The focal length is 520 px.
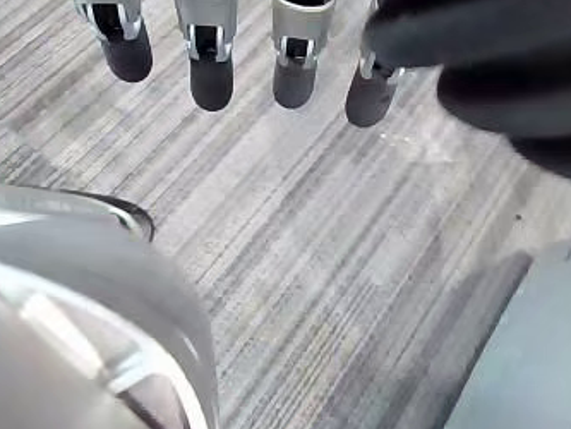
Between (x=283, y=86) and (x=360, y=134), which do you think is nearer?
(x=283, y=86)

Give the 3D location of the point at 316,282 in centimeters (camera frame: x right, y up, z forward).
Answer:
(3.5, -7.5, 58.6)

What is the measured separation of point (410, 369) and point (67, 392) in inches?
19.86

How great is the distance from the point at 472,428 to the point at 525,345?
0.109 m

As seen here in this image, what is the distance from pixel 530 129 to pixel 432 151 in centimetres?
60.5

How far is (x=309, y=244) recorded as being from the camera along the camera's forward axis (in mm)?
589

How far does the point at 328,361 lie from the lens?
57.8cm

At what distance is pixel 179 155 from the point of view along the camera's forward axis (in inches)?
22.22

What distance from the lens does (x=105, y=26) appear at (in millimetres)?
146

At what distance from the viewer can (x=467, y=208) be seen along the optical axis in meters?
0.645

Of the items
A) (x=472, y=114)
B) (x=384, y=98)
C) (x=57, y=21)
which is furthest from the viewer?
(x=57, y=21)

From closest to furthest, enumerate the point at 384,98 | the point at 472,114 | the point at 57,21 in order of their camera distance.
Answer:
1. the point at 472,114
2. the point at 384,98
3. the point at 57,21

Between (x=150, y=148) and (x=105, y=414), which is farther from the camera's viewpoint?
(x=150, y=148)

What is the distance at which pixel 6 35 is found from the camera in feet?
1.767

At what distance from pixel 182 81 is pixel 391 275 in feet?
1.073

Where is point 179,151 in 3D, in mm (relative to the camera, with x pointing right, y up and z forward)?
(-114, 68, 565)

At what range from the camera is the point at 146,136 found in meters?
0.558

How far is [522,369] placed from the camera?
1.860 ft

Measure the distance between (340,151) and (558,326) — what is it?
12.34 inches

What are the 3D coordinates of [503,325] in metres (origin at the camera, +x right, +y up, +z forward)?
(0.268, -0.135, 0.631)

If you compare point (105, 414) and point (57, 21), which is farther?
point (57, 21)

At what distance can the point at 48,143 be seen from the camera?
533 millimetres

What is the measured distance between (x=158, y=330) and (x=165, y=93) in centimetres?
43.3
